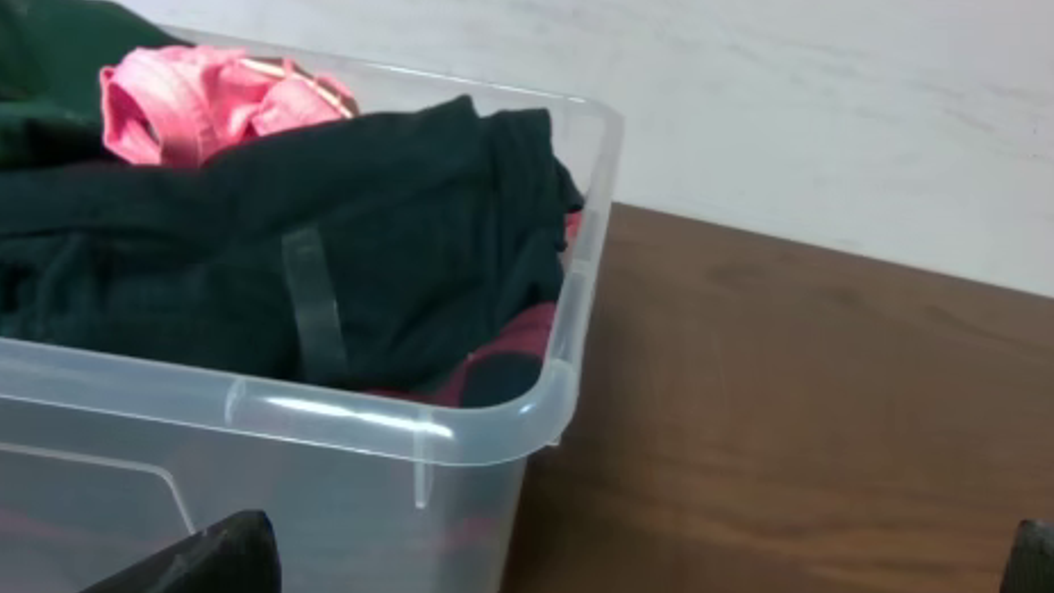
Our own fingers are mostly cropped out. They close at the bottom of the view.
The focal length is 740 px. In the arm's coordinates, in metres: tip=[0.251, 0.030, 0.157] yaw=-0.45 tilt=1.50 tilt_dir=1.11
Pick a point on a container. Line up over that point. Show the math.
Container: pixel (91, 453)
Spot straight below the gripper: below the image
Offset right in the image ≈ -0.129 m
Offset up in the image ≈ 0.073 m
Image right, in the arm's axes = (cos(yaw), sin(yaw)) = (cos(-0.45), sin(-0.45)) = (0.900, -0.435)
Image up, in the arm's axes = (-sin(yaw), cos(yaw)) = (0.435, 0.900)
Move = offset right · image right + offset up · image up = -0.129 · (0.900, -0.435) + 0.073 · (0.435, 0.900) = (-0.084, 0.122) m
New position = tip + move = (0.251, 0.030) + (-0.084, 0.122) = (0.167, 0.152) m
Length of the move = √((-0.084)² + 0.122²) = 0.148 m
Lined up before moving (within 0.02 m)? 0.148 ≥ 0.02, so no
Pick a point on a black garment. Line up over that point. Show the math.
Black garment: pixel (116, 260)
Spot straight below the gripper: below the image
Offset right in the image ≈ -0.159 m
Offset up in the image ≈ 0.139 m
Image right, in the arm's axes = (cos(yaw), sin(yaw)) = (cos(-0.45), sin(-0.45)) = (0.900, -0.435)
Image up, in the arm's axes = (-sin(yaw), cos(yaw)) = (0.435, 0.900)
Move = offset right · image right + offset up · image up = -0.159 · (0.900, -0.435) + 0.139 · (0.435, 0.900) = (-0.083, 0.194) m
New position = tip + move = (0.251, 0.030) + (-0.083, 0.194) = (0.168, 0.224) m
Length of the move = √((-0.083)² + 0.194²) = 0.211 m
Lined up before moving (within 0.02 m)? 0.211 ≥ 0.02, so no
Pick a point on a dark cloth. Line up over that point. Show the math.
Dark cloth: pixel (12, 92)
Spot straight below the gripper: below the image
Offset right in the image ≈ -0.275 m
Offset up in the image ≈ 0.259 m
Image right, in the arm's axes = (cos(yaw), sin(yaw)) = (cos(-0.45), sin(-0.45)) = (0.900, -0.435)
Image up, in the arm's axes = (-sin(yaw), cos(yaw)) = (0.435, 0.900)
Move = offset right · image right + offset up · image up = -0.275 · (0.900, -0.435) + 0.259 · (0.435, 0.900) = (-0.135, 0.353) m
New position = tip + move = (0.251, 0.030) + (-0.135, 0.353) = (0.116, 0.383) m
Length of the move = √((-0.135)² + 0.353²) = 0.378 m
Lined up before moving (within 0.02 m)? 0.378 ≥ 0.02, so no
